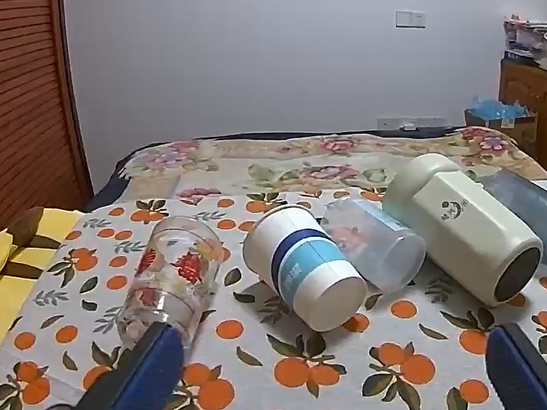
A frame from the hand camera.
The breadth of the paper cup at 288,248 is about 6 cm.
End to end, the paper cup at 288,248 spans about 10 cm.
